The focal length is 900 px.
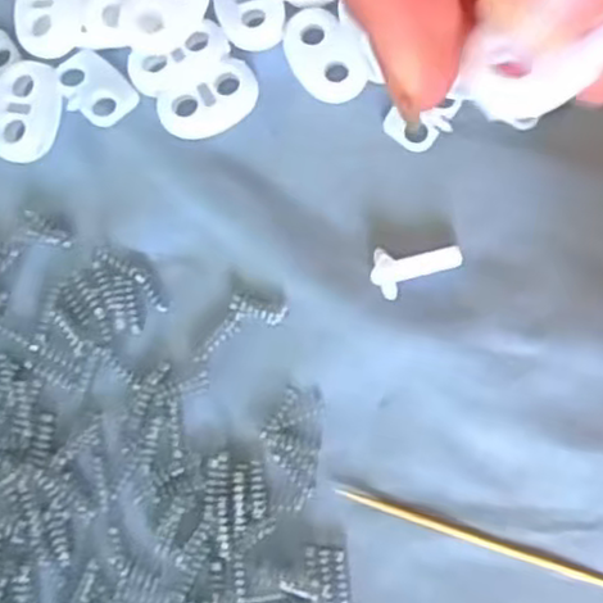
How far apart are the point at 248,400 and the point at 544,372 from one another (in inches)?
2.46

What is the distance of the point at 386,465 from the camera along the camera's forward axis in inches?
7.51

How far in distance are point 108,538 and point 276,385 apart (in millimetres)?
44

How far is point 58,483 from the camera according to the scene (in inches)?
7.73

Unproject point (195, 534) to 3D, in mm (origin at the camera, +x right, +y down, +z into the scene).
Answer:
(-21, 46, 193)

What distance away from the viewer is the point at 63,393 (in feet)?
0.652

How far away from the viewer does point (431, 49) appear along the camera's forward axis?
0.109 m

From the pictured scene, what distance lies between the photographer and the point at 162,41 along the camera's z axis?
7.59 inches

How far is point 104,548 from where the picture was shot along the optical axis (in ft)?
0.640

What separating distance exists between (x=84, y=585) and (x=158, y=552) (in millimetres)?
15

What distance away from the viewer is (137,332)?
199mm

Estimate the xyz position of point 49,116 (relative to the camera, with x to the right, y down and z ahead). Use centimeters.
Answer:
(-5.4, -4.1, 20.1)

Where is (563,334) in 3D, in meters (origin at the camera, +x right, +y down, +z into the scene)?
(0.055, 0.007, 0.187)

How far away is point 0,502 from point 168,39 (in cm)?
10.1

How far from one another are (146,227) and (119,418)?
0.040m

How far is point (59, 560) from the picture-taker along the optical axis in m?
0.195

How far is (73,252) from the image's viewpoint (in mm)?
202
